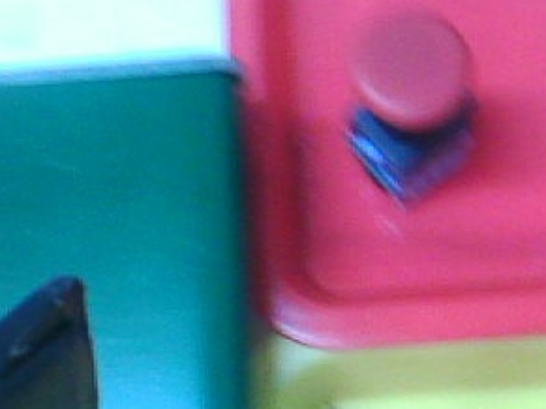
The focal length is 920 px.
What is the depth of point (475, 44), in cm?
36.8
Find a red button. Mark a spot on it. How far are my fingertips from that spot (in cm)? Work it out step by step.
Where the fingertips would meet: at (376, 340), depth ≈ 11.7 cm
Red button: at (409, 70), depth ≈ 27.7 cm
Ahead = object depth - fingertip depth = 27.7 - 11.7 = 16.0 cm
Right of the fingertips ≈ 1.4 cm
Down from the fingertips ≈ -3.7 cm
Straight-line distance = sqrt(ahead^2 + right^2 + down^2) = sqrt(16.0^2 + 1.4^2 + (-3.7)^2) = 16.5 cm
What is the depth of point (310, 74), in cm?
36.4
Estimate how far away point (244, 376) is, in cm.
25.6
